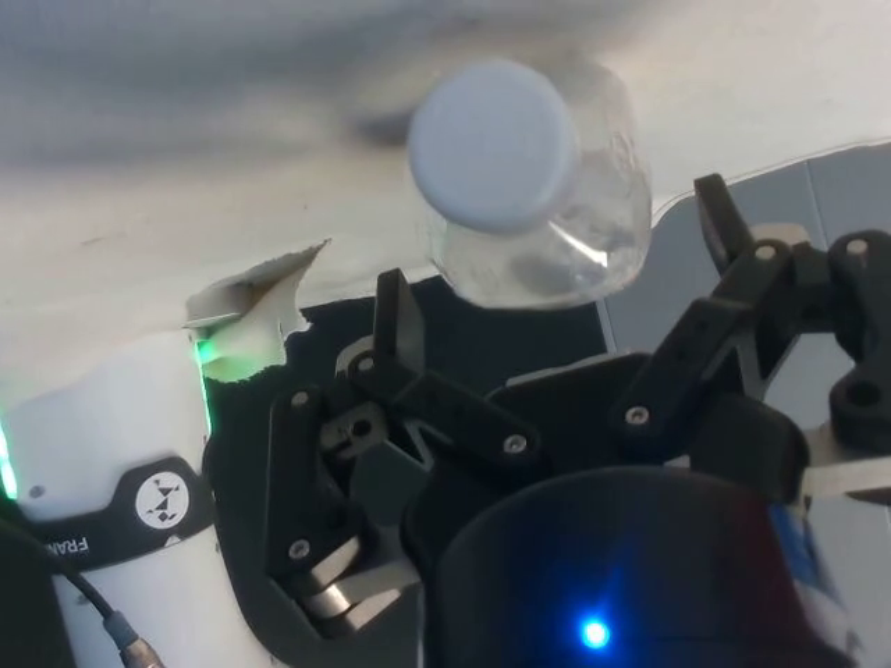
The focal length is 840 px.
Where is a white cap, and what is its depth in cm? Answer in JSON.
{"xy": [493, 139], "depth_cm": 16.1}
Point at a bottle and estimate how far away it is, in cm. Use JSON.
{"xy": [536, 212], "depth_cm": 16.2}
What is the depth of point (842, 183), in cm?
120.0
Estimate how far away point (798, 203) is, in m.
1.237
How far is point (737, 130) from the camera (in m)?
0.434
